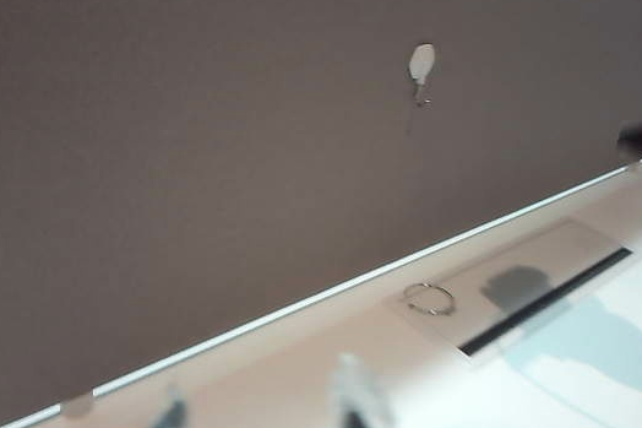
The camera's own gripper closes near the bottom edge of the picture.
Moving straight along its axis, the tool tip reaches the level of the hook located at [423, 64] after 42.9 cm.
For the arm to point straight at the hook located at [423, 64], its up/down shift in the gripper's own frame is 5.5 cm down.
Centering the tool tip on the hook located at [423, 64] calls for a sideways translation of 10.1 cm right.
